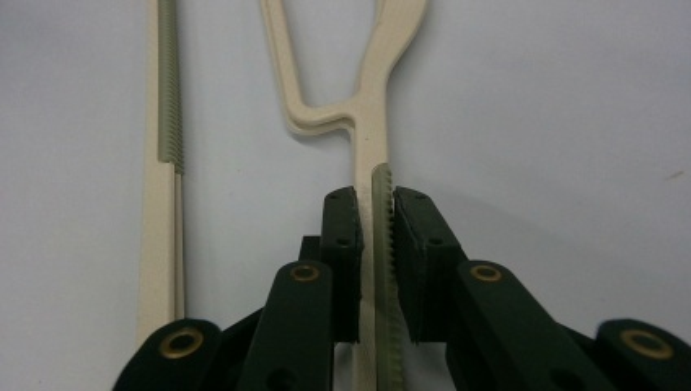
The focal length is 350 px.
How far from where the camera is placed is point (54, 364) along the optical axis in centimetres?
11.7

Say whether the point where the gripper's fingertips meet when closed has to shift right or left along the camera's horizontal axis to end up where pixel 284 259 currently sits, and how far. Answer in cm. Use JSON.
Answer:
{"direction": "left", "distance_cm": 2.8}

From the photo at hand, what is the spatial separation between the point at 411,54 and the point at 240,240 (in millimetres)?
96

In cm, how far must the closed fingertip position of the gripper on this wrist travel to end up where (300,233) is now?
2.3

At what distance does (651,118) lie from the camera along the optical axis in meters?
0.117

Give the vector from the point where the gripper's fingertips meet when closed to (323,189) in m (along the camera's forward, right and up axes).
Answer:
(0.009, -0.016, 0.010)

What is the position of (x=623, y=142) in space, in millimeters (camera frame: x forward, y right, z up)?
(116, 92, 18)

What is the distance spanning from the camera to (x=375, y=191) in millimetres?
97

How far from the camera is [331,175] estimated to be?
0.393ft

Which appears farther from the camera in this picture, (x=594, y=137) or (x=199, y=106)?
(x=199, y=106)

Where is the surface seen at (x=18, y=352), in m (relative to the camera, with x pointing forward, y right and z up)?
(0.121, -0.111, -0.054)

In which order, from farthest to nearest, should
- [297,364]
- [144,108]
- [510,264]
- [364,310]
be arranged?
1. [144,108]
2. [510,264]
3. [364,310]
4. [297,364]

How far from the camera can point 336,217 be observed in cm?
8.5

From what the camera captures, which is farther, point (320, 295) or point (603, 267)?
point (603, 267)

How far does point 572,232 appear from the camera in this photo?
0.108 metres

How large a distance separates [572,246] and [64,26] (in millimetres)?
250

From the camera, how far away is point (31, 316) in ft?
0.410

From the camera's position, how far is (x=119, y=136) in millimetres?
149

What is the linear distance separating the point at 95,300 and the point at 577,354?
0.467 feet

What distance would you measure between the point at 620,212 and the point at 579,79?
5.1 centimetres

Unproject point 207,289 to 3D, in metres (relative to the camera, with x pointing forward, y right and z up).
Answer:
(0.113, -0.044, -0.030)

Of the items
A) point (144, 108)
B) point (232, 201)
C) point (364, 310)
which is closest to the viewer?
point (364, 310)

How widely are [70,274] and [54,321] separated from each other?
0.016 m

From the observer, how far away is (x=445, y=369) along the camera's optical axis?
0.083 m

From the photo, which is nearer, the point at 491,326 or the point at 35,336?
the point at 491,326

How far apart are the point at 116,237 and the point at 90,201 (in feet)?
0.072

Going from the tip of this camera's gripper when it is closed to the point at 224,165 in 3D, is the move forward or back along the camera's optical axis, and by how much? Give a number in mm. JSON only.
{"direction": "forward", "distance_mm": 24}
